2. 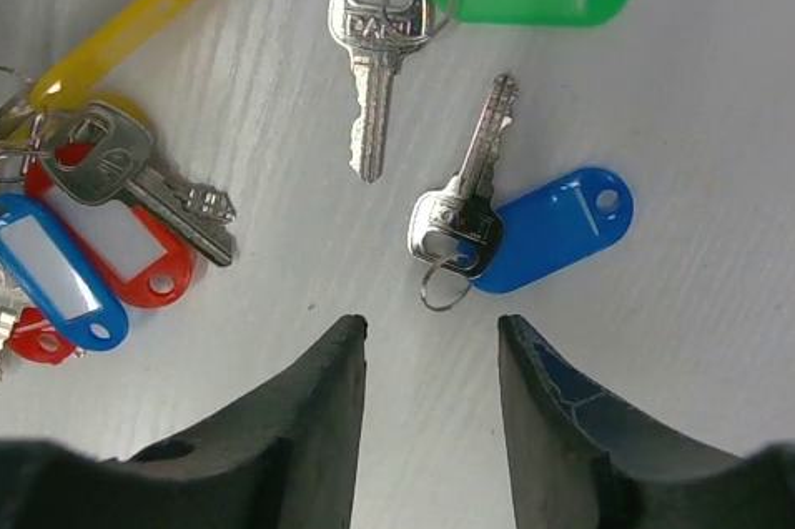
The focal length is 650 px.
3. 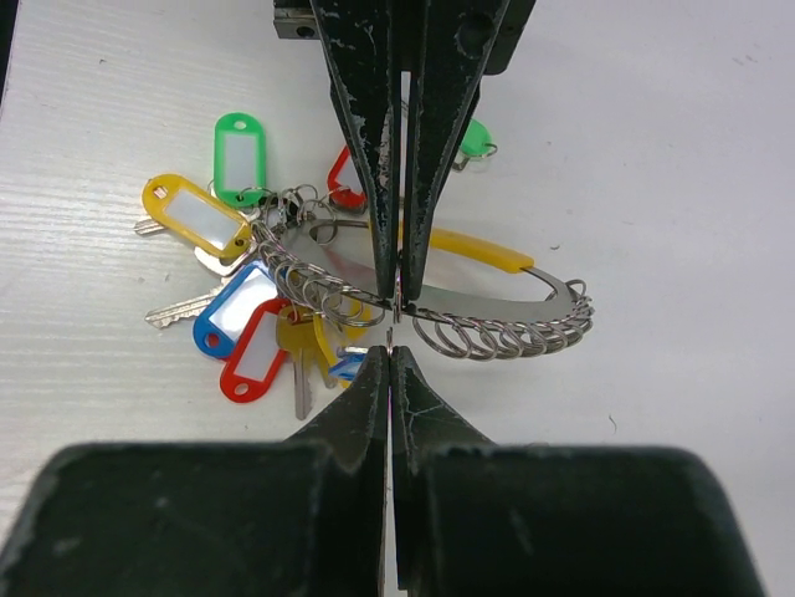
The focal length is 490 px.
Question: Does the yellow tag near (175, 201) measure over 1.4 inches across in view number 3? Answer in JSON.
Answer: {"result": false}

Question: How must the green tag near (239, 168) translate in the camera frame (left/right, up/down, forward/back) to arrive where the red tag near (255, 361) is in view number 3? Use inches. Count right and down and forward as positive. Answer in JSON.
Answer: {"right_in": 0.5, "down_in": 3.4, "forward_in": -0.6}

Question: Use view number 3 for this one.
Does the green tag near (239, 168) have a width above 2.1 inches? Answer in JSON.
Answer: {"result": false}

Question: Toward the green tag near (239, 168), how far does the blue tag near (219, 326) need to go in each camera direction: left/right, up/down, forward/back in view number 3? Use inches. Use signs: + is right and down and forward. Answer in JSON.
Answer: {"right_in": 0.1, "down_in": -2.8, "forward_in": 0.7}

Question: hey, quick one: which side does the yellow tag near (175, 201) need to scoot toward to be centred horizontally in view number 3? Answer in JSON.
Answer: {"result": "right"}

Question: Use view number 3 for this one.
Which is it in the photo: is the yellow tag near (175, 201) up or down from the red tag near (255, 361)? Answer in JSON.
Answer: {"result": "up"}

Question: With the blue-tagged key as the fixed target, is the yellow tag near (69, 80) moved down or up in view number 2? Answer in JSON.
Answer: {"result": "down"}

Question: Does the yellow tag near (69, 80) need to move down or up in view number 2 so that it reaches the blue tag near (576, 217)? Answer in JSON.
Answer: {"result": "down"}

